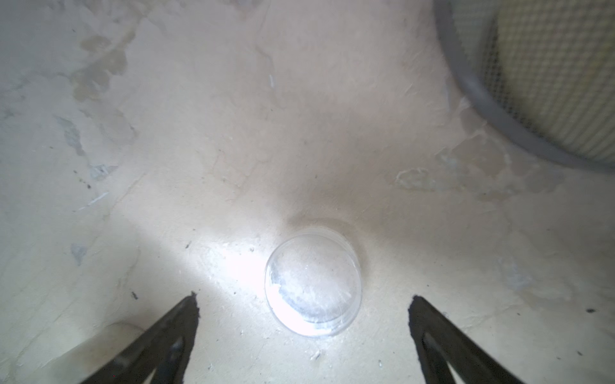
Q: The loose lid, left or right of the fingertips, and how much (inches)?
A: 0.3 inches to the right.
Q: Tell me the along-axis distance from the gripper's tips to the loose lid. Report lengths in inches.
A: 1.9 inches.
